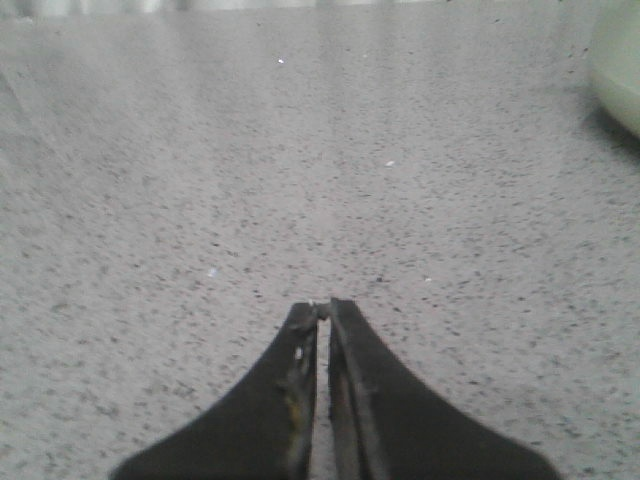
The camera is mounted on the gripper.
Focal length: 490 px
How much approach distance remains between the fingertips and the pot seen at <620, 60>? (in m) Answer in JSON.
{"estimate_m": 0.160}
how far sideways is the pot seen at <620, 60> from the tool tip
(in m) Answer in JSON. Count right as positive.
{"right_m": 0.152}
